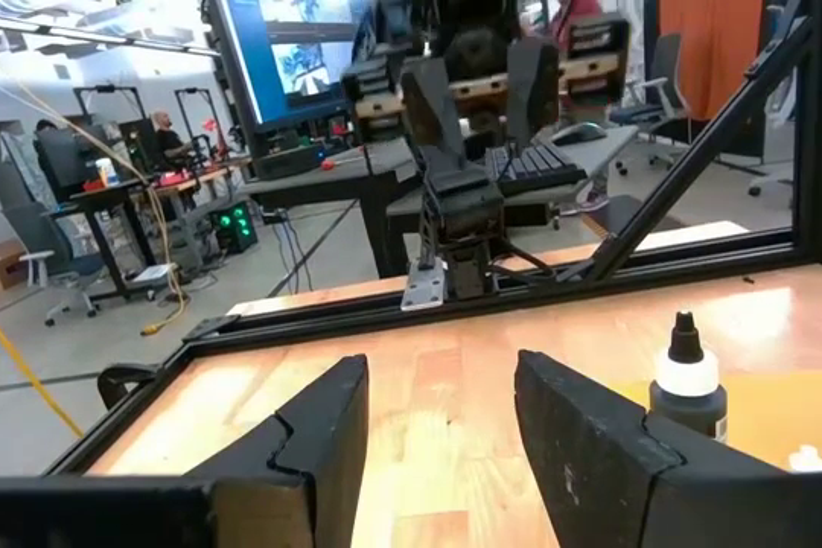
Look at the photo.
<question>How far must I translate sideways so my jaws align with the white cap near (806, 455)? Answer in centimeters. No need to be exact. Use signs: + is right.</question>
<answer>19</answer>
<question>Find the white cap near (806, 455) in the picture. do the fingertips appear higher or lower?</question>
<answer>higher</answer>
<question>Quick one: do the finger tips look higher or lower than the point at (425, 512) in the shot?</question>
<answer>higher</answer>
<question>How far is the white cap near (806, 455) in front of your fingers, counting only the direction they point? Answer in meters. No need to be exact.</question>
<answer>0.10</answer>
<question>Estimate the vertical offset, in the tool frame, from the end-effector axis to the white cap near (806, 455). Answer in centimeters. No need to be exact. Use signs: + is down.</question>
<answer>11</answer>
